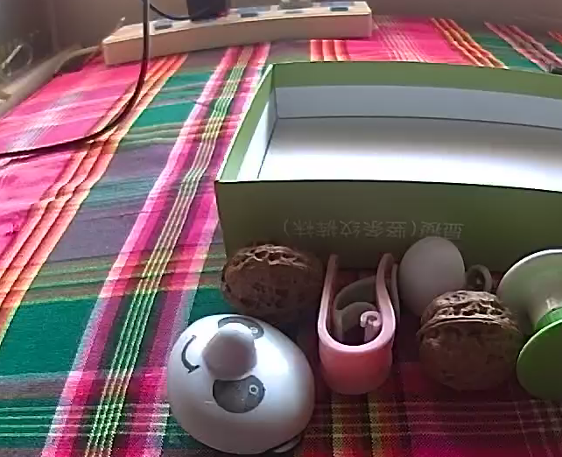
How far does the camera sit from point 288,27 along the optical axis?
0.486m

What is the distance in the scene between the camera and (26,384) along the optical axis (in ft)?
0.533

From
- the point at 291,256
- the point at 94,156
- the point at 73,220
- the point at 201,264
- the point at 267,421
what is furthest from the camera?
the point at 94,156

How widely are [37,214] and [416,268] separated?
194mm

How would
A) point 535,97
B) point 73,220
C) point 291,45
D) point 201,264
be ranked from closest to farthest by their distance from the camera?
point 201,264 < point 73,220 < point 535,97 < point 291,45

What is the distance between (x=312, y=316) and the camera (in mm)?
171

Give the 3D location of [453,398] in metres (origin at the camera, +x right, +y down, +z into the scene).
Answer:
(0.048, 0.047, 0.140)

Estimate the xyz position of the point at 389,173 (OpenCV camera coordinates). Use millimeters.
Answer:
(49, -26, 246)

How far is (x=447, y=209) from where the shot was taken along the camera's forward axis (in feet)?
0.557

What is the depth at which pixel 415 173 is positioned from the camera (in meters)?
0.245

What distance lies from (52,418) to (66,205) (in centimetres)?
13.8

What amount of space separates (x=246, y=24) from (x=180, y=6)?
19.9 cm

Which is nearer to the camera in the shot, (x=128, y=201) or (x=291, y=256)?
(x=291, y=256)

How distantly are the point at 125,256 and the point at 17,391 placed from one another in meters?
0.072

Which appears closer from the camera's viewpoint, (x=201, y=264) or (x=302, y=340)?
(x=302, y=340)

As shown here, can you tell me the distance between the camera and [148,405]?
14.9 cm

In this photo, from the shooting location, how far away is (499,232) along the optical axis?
172mm

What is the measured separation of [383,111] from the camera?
301 mm

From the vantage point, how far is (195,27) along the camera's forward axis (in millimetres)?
490

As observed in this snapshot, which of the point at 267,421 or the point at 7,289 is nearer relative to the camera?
the point at 267,421

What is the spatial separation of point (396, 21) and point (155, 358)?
505mm

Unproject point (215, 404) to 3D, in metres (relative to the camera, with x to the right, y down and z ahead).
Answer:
(-0.016, 0.042, 0.124)

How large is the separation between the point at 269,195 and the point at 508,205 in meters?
0.077
